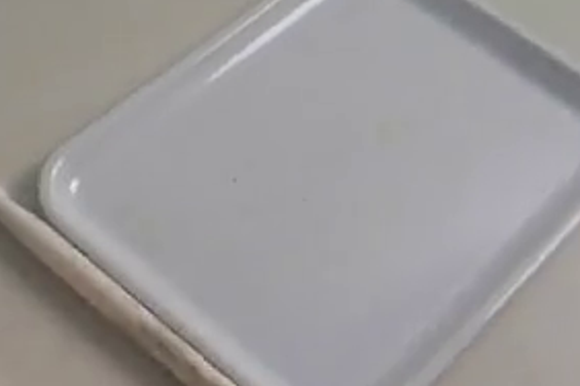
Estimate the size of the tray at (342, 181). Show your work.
Physical span ≈ 19.7 cm
Edge pixels: (206, 43), (496, 308)
Span in the image = √((496 − 206)² + (308 − 43)²) = 393 px
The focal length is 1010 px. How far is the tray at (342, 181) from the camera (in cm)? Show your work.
Depth = focal length × physical span ÷ span in the image = 1010 × 19.7 ÷ 393 = 50.6 cm
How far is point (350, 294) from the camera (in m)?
0.450
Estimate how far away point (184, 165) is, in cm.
47.7
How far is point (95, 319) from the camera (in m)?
0.433
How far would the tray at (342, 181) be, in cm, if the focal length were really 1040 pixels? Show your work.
Depth = focal length × physical span ÷ span in the image = 1040 × 19.7 ÷ 393 = 52.1 cm
